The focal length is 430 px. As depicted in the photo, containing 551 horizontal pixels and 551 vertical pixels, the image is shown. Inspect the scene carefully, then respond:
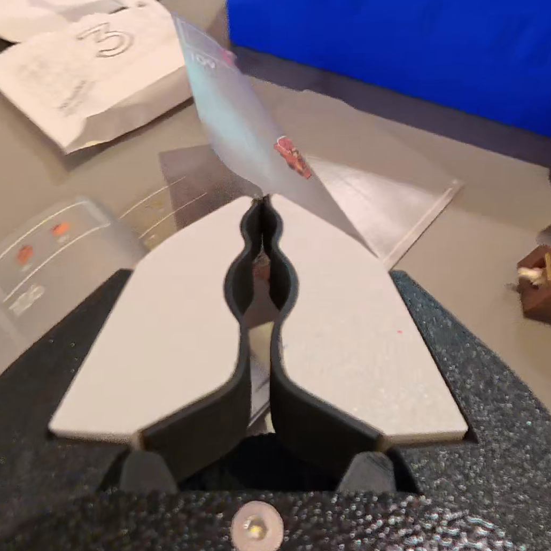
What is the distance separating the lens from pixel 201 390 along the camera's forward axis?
7.0cm

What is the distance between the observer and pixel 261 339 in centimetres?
20.7

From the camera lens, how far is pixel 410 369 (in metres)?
0.075

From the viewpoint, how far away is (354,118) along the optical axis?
29.1 cm

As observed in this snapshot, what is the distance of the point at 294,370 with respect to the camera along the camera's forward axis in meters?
0.074

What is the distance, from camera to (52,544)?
0.165 ft

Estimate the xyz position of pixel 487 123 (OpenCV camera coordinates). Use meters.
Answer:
(0.153, -0.112, 0.308)

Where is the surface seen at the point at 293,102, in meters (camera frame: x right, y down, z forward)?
(0.012, -0.123, 0.292)

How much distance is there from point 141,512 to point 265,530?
15 millimetres

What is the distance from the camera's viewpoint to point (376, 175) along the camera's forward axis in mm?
270

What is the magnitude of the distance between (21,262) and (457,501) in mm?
180

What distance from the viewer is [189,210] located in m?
0.236

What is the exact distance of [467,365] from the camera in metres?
0.076

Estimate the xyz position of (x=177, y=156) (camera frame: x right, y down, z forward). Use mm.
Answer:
(-60, -74, 257)

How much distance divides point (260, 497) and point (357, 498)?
0.012 meters
